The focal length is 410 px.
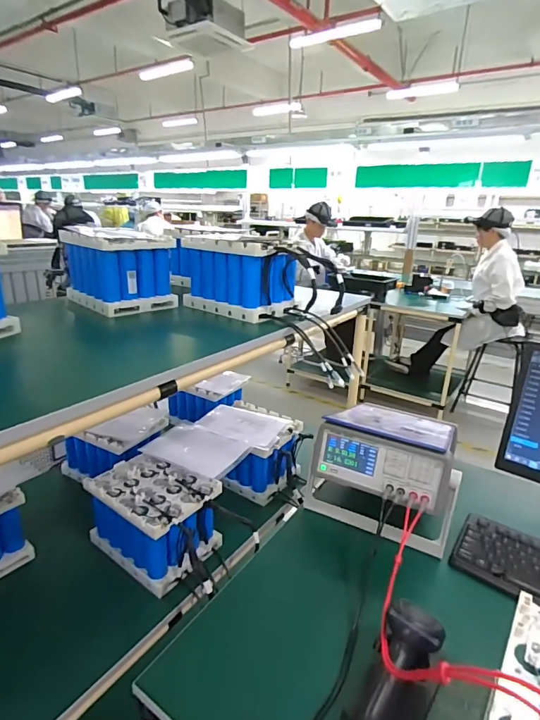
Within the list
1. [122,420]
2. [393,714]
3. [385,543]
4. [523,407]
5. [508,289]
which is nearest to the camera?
[393,714]

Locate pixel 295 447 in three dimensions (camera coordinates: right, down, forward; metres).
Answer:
(0.066, 0.230, 1.096)

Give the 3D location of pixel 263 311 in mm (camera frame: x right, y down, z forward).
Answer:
(-14, -106, 893)

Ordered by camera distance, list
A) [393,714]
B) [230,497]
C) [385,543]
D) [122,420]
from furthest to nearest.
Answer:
[122,420], [230,497], [385,543], [393,714]

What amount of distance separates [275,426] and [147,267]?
0.50 m

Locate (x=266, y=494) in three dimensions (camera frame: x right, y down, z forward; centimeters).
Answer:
(-0.8, 34.4, 105.7)

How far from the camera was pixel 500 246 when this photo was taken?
98.45 inches

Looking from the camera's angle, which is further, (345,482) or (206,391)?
(206,391)

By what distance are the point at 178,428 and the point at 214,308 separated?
0.33 metres

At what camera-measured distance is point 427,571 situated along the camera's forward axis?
0.70 meters

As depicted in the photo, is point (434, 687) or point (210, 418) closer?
point (434, 687)

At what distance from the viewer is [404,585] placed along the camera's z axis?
2.126 feet

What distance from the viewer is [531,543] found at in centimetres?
74.2

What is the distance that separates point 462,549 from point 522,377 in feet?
1.20

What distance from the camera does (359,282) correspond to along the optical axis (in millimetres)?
2856

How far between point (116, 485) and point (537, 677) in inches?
29.22

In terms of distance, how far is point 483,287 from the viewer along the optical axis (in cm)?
254.4

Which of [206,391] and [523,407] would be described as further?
[206,391]

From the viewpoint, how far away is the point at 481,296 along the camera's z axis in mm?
2564

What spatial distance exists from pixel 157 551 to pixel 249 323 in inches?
19.26

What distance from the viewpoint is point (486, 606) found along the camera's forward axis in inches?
24.46

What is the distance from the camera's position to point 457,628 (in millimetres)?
579

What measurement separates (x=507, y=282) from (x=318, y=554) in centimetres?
230.3
